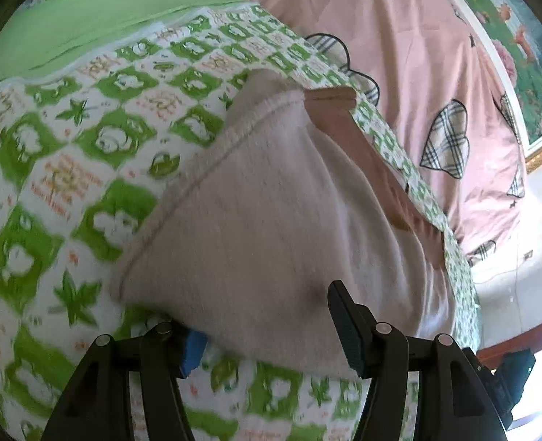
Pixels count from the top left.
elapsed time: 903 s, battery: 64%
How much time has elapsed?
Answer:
The elapsed time is 903 seconds.
Camera-wise, pixel column 104, row 270 or pixel column 223, row 184, which is closer? Reply in plain English.
Answer:
Pixel column 104, row 270, I think.
How far is the spot at pixel column 271, row 214 from where the picture was taken? Report lengths in inches. Reply in plain English.
Answer:
Depth: 5.1 in.
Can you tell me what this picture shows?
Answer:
A folded beige cloth item with brown trim lies on green-and-white patterned fabric, with black gripper fingers at the bottom and pink fabric with checked bows behind.
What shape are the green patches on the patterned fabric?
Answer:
Roughly square
What's the range from the camera to pixel column 364, row 88? Report lengths in inches. Reply in plain English.
Answer:
14.7 in or so.
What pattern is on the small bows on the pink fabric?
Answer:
A dark and white plaid check
